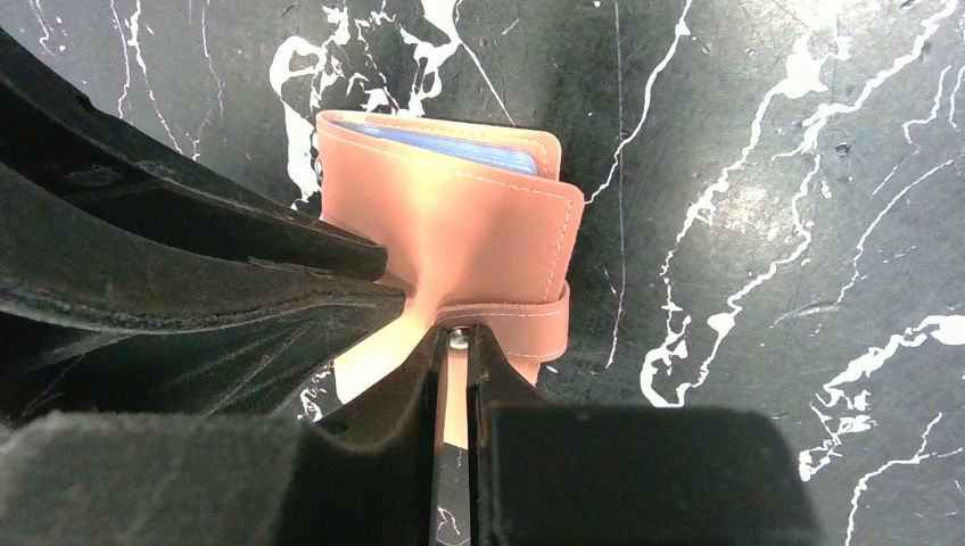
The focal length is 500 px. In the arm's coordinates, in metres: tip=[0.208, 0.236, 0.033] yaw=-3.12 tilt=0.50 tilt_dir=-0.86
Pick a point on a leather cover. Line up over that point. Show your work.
Leather cover: at (473, 222)
Going straight down, the gripper lands at: (481, 299)
Gap right in the image ≈ 0.004 m
Gap up in the image ≈ 0.036 m
Image right, in the arm's axes = (cos(yaw), sin(yaw)) = (cos(-3.12), sin(-3.12)) = (-1.000, -0.022)
Image up, in the arm's axes = (-sin(yaw), cos(yaw)) = (0.022, -1.000)
Move = gap right × image right + gap up × image up = 0.004 × (-1.000, -0.022) + 0.036 × (0.022, -1.000) = (-0.003, -0.036) m
New position = tip + move = (0.208, 0.236) + (-0.003, -0.036) = (0.205, 0.200) m
Length of the move = √((-0.003)² + (-0.036)²) = 0.036 m
Lined up before moving (within 0.02 m)? 0.036 ≥ 0.02, so no
